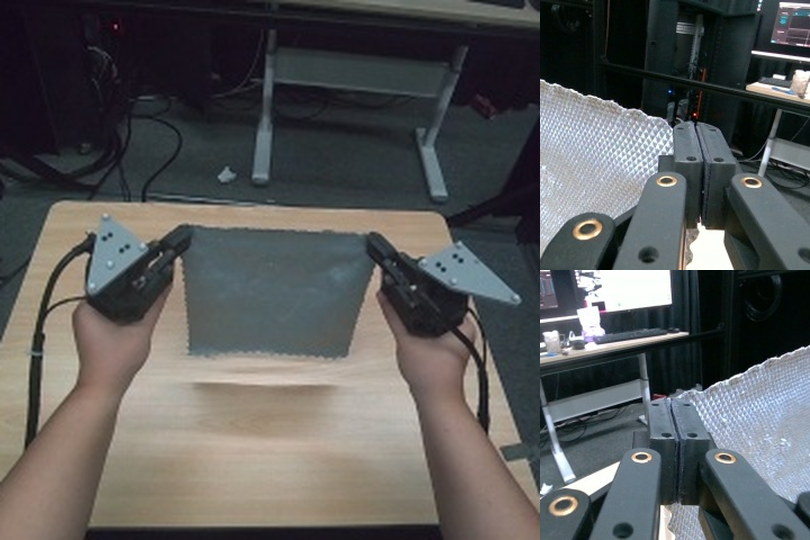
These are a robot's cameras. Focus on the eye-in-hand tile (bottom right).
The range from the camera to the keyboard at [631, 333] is 149.0 centimeters.
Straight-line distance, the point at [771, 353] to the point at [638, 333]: 79.8 centimeters.
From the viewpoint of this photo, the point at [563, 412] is 155.0 centimeters away.
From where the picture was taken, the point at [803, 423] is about 21.6 centimeters away.
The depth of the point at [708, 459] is 7.3 centimeters.
